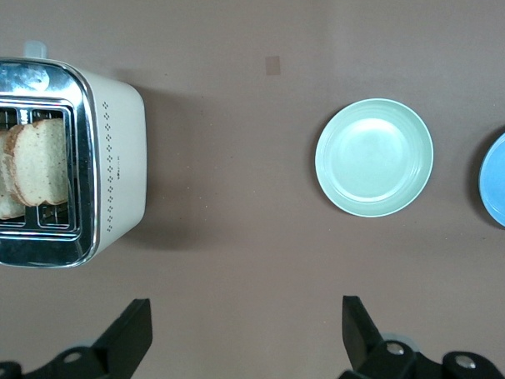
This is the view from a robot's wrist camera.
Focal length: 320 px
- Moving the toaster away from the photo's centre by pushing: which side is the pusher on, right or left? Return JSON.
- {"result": "right"}
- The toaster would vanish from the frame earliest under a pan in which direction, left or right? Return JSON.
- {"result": "right"}
